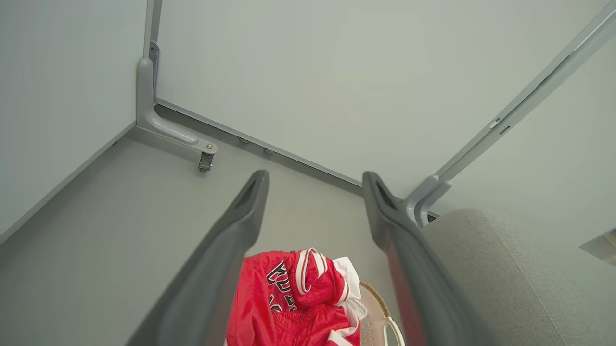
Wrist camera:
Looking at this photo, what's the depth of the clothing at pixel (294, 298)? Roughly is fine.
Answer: 18in
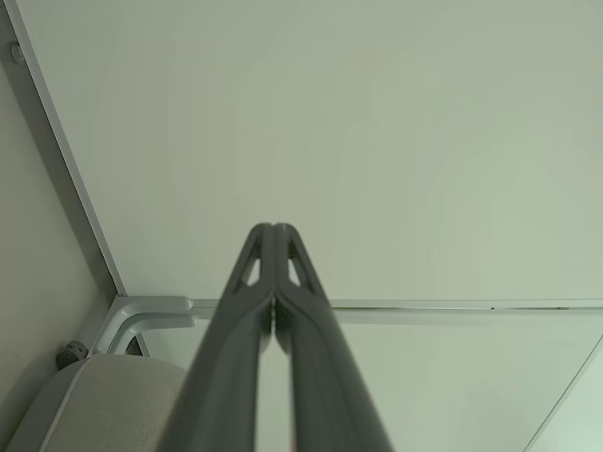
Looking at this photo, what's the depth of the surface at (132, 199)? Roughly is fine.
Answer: 30in
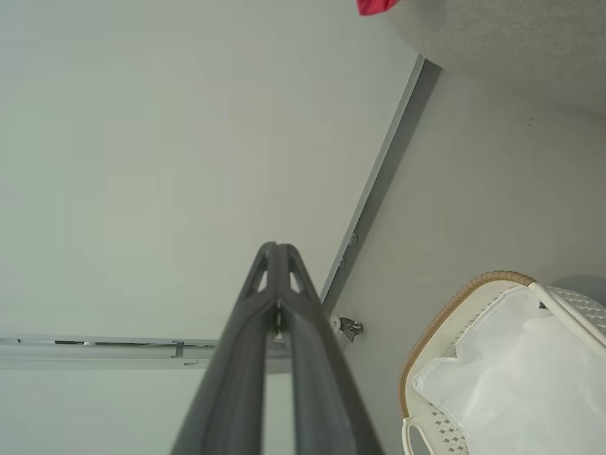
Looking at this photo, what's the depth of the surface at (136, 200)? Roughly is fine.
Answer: 27in
